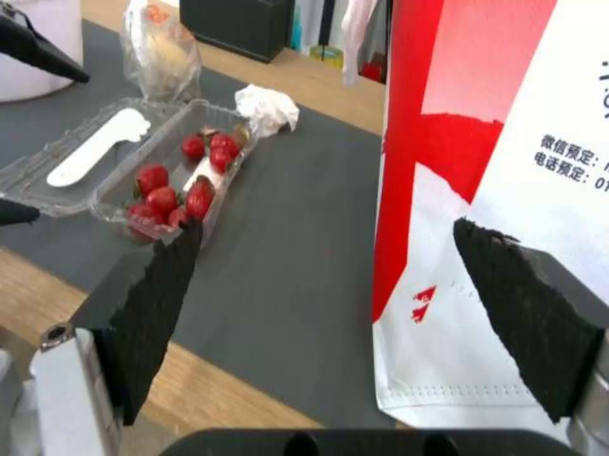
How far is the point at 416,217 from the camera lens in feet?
0.604

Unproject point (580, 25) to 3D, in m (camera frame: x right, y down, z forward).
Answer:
(0.109, -0.060, 0.120)

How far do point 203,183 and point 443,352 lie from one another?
23.3 cm

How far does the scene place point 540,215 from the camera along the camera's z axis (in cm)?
14.5

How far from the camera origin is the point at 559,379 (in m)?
0.079

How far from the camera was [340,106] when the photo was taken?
570 millimetres

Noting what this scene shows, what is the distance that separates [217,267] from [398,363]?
0.166 meters

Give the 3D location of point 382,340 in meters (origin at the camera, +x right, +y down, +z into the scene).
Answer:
(0.056, 0.062, 0.223)

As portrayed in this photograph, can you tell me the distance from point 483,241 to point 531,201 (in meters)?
0.061

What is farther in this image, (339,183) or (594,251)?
(339,183)

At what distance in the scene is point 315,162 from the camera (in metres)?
0.428

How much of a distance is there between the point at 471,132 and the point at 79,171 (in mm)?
355

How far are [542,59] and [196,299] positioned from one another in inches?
9.82

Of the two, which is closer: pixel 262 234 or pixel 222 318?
pixel 222 318

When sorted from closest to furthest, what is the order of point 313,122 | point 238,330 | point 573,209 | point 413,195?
1. point 573,209
2. point 413,195
3. point 238,330
4. point 313,122

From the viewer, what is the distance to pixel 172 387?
20.8 cm

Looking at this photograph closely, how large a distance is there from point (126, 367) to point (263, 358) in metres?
0.164

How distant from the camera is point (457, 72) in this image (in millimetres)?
154

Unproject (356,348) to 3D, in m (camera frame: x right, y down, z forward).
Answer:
(0.042, 0.076, 0.256)

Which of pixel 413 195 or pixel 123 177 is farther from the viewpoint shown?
pixel 123 177

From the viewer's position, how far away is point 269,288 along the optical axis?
27.7 cm

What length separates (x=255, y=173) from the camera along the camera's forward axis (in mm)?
383

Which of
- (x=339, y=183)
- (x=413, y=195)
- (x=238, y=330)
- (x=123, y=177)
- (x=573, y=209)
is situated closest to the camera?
(x=573, y=209)
